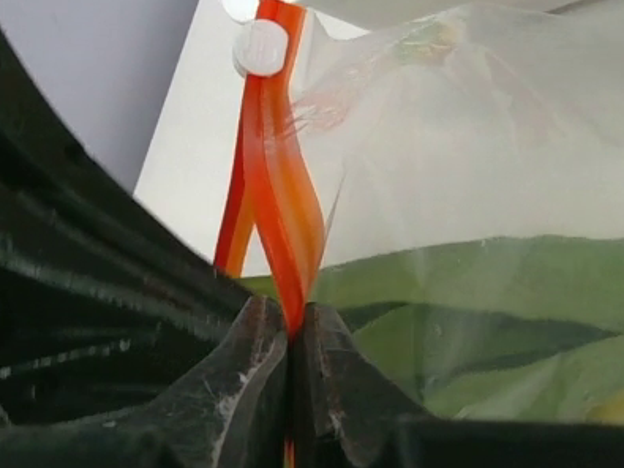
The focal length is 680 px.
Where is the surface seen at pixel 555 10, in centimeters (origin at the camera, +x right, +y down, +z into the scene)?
(13.9, -12.8, 38.9)

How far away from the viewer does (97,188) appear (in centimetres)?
17.6

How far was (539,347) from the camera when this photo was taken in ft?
1.128

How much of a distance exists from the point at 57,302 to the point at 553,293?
10.35 inches

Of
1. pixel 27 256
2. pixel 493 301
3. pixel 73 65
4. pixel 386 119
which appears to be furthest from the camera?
pixel 73 65

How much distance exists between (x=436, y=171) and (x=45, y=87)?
452 millimetres

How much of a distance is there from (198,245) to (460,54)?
0.307 m

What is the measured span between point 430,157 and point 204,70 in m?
0.330

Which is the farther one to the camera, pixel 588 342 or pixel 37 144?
pixel 588 342

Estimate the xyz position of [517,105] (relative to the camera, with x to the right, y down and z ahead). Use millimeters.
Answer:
(121, -76, 403)

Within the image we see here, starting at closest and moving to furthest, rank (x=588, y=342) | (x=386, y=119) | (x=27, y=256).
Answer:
(x=27, y=256) → (x=588, y=342) → (x=386, y=119)

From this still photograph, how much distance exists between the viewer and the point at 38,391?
0.178m

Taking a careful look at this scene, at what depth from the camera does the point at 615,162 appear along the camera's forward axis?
1.148ft

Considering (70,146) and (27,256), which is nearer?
(27,256)

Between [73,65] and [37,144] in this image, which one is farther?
[73,65]

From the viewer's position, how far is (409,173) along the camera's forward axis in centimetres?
45.0

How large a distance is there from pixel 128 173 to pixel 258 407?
2.353 ft

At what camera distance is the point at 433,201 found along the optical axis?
0.434 metres

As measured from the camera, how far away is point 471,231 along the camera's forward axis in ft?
1.338

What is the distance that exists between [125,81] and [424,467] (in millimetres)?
757

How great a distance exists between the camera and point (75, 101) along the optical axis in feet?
2.343

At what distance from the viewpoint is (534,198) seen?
383 mm

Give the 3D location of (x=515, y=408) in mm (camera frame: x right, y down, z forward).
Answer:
(99, 85, 334)
